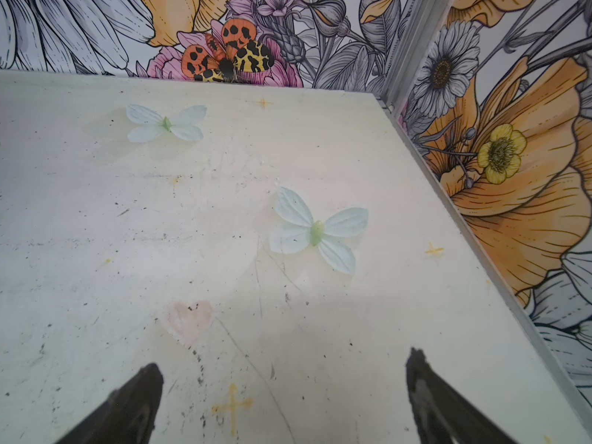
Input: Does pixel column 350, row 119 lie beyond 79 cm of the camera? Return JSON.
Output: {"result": false}
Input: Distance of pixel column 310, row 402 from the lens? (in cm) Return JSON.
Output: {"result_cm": 16.3}
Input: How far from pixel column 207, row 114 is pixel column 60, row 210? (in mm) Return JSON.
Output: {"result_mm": 203}
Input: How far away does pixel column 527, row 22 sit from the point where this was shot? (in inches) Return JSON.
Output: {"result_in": 11.4}
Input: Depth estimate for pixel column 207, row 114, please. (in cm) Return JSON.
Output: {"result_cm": 34.6}
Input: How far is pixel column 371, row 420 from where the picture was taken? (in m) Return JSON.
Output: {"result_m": 0.162}
